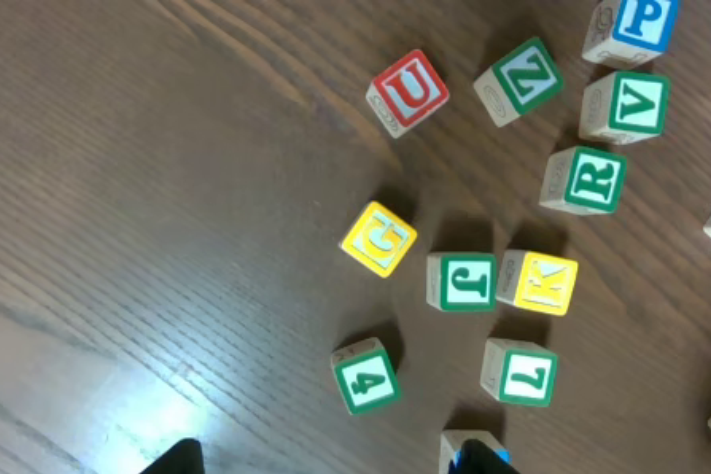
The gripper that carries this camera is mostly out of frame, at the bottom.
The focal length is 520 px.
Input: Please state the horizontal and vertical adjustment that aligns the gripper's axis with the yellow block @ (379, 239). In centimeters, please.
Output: Move 2.8 cm right and 2.3 cm down.
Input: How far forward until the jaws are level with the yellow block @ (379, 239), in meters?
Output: The yellow block @ (379, 239) is 0.181 m ahead.
